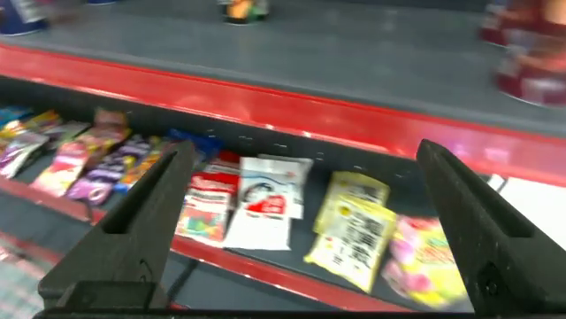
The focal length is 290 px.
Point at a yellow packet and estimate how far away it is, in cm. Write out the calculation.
Location: (350, 244)
Endpoints: (326, 225), (382, 253)
Apparent size = sqrt((382 - 326)^2 + (253 - 225)^2) = 63 px
Physical size ≈ 12.3 cm
Depth = focal length * physical size / apparent size = 290 * 12.3 / 63 = 56.6 cm
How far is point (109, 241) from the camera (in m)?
0.07
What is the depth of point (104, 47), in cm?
35.8
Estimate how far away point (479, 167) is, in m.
0.25
